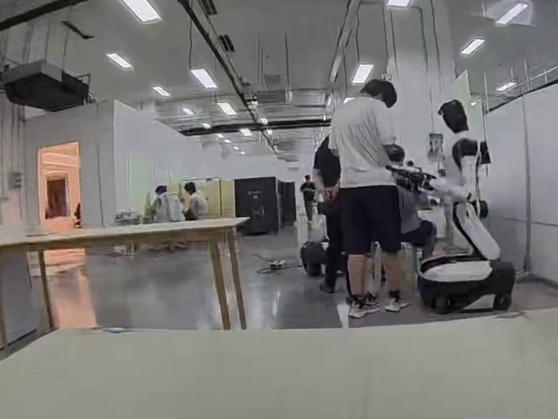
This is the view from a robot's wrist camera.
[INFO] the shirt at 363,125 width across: 47 cm.
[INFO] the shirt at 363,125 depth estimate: 240 cm.
